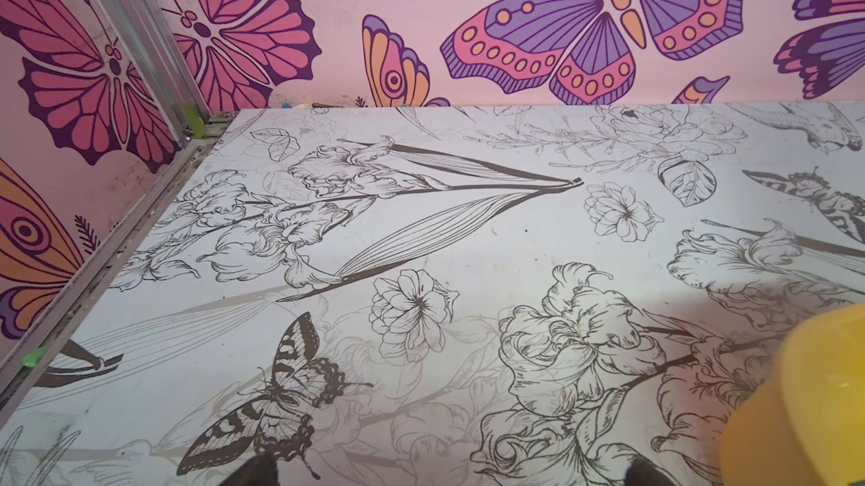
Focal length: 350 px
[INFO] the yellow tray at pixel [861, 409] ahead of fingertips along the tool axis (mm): 63
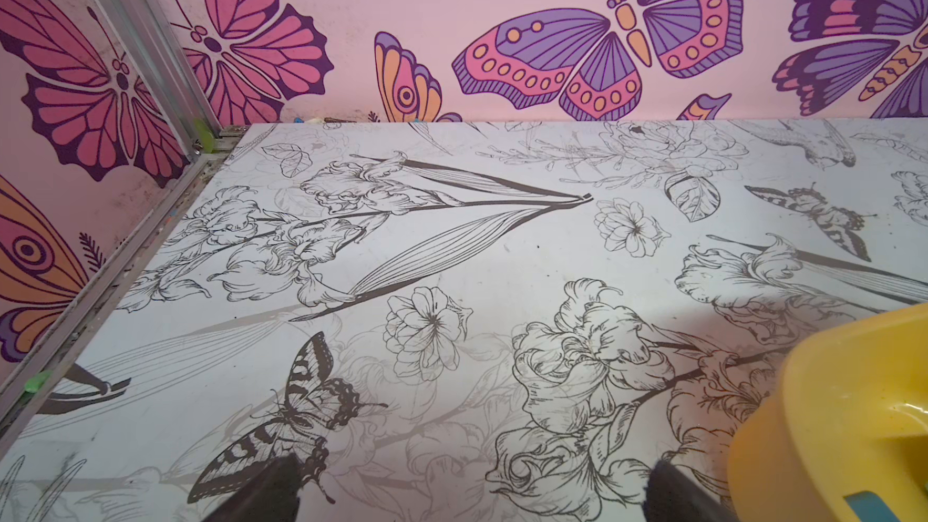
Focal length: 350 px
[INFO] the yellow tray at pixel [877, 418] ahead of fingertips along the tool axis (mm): 70
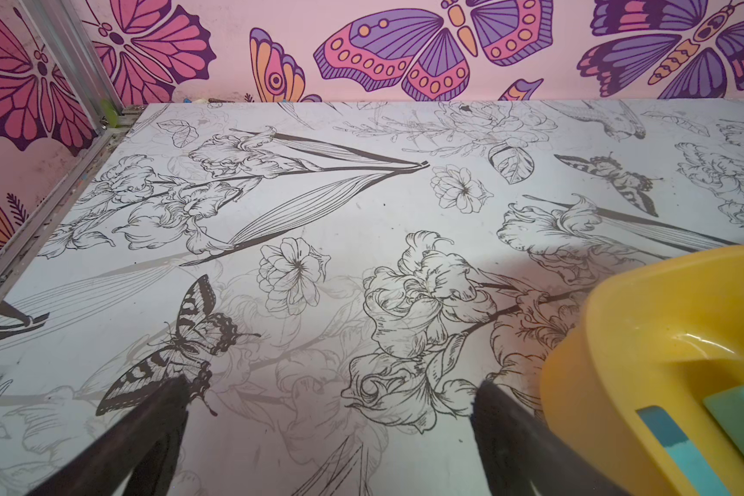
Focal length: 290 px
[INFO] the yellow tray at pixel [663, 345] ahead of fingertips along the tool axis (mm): 70
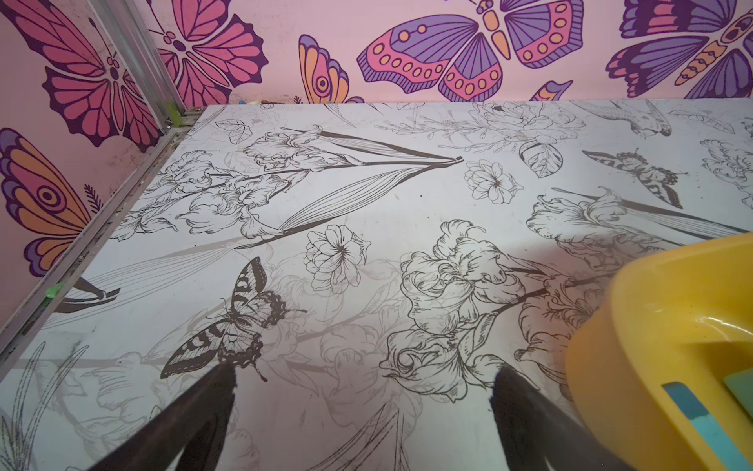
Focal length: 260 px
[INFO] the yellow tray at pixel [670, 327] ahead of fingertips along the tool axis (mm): 66
